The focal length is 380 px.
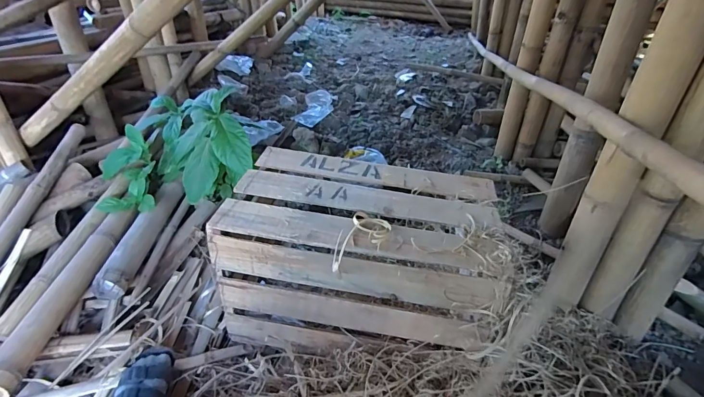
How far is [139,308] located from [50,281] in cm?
22.4

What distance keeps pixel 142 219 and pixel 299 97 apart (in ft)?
4.09

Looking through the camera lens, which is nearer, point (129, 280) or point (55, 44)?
point (129, 280)

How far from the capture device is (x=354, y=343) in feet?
2.78

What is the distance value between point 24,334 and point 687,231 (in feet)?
4.60

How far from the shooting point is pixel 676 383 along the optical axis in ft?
2.72

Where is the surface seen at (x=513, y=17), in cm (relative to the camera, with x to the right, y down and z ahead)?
(93.2, -104.3, 218.3)

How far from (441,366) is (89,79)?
44.56 inches

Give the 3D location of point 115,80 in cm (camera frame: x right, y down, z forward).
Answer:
(-113.2, -56.4, 180.7)

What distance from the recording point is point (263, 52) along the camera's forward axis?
271.2cm

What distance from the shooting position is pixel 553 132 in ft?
5.38

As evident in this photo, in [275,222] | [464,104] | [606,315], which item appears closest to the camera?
[275,222]

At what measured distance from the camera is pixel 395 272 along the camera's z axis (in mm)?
705

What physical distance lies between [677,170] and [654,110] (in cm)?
25.2

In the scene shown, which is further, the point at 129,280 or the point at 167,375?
the point at 129,280

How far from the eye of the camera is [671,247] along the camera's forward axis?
2.758 ft

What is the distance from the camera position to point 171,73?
186.2cm

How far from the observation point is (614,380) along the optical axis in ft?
2.68

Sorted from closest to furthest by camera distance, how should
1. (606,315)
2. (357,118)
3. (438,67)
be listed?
1. (606,315)
2. (357,118)
3. (438,67)

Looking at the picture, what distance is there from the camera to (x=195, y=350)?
36.11 inches

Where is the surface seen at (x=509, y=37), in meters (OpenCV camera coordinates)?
(0.933, -0.950, 2.240)

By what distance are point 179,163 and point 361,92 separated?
1.32 m
